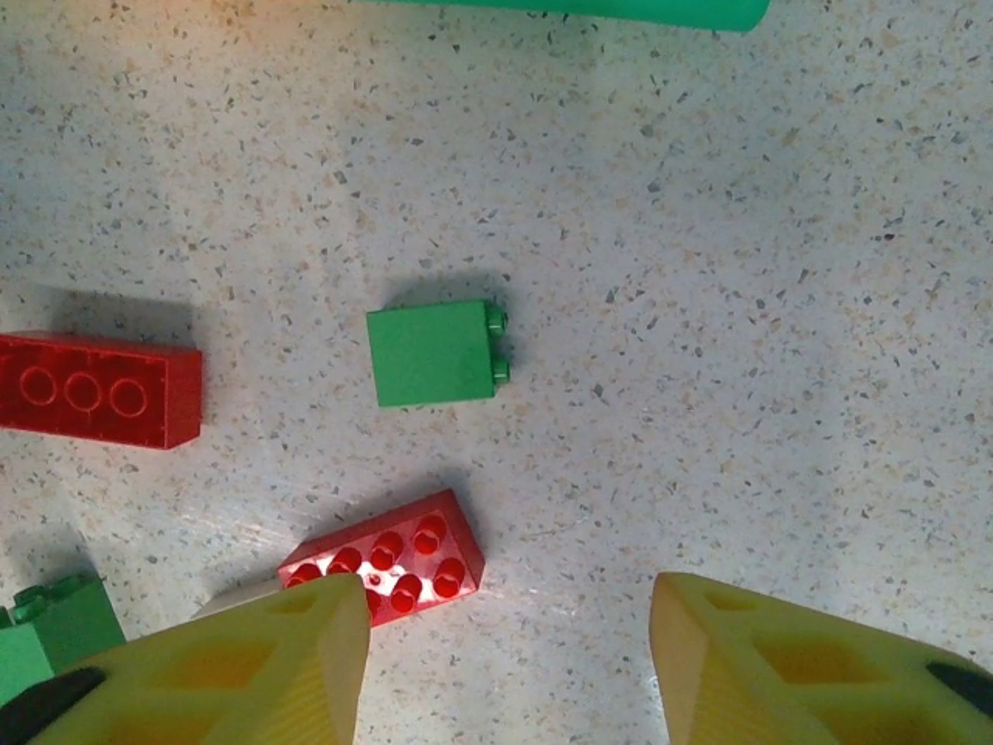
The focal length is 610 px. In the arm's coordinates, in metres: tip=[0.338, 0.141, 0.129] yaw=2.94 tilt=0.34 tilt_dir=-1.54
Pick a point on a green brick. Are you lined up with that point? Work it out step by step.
Green brick: pixel (436, 351)
Where the gripper would land: (533, 436)
Gap right in the image ≈ -0.030 m
Gap up in the image ≈ 0.031 m
Image right, in the arm's axes = (cos(yaw), sin(yaw)) = (cos(2.94), sin(2.94)) = (-0.980, 0.200)
Image up, in the arm's axes = (-sin(yaw), cos(yaw)) = (-0.200, -0.980)
Move = gap right * image right + gap up * image up = -0.030 * (-0.980, 0.200) + 0.031 * (-0.200, -0.980) = (0.023, -0.036) m
New position = tip + move = (0.338, 0.141) + (0.023, -0.036) = (0.361, 0.105) m
Distance to move = sqrt(0.023^2 + (-0.036)^2) = 0.043 m
Lined up (within 0.02 m)? 0.043 >= 0.02, so no
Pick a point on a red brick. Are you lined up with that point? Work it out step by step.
Red brick: pixel (384, 561)
Where the gripper would land: (533, 436)
Gap right in the image ≈ -0.048 m
Gap up in the image ≈ -0.037 m
Image right, in the arm's axes = (cos(yaw), sin(yaw)) = (cos(2.94), sin(2.94)) = (-0.980, 0.200)
Image up, in the arm's axes = (-sin(yaw), cos(yaw)) = (-0.200, -0.980)
Move = gap right * image right + gap up * image up = -0.048 * (-0.980, 0.200) + (-0.037) * (-0.200, -0.980) = (0.054, 0.027) m
New position = tip + move = (0.338, 0.141) + (0.054, 0.027) = (0.392, 0.168) m
Distance to move = sqrt(0.054^2 + 0.027^2) = 0.060 m
Lined up (within 0.02 m)? 0.060 >= 0.02, so no
